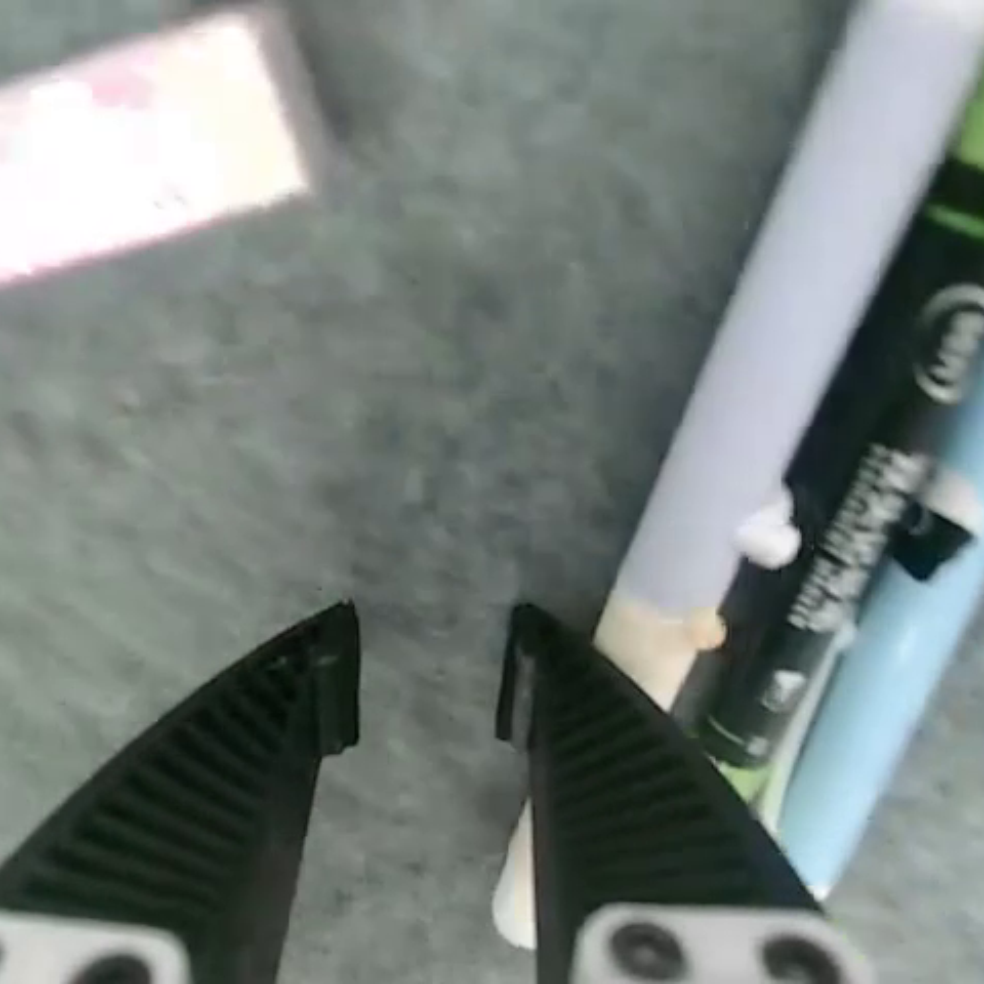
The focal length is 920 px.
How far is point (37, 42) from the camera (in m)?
0.093
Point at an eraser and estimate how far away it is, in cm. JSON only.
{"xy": [33, 175], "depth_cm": 8.4}
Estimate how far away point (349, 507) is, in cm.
11.6
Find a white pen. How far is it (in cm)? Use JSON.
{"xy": [790, 388], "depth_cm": 9.5}
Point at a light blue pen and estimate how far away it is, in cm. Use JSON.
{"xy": [974, 575], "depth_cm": 10.2}
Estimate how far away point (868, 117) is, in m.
0.085
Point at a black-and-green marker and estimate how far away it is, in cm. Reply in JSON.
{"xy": [913, 408], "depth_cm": 9.4}
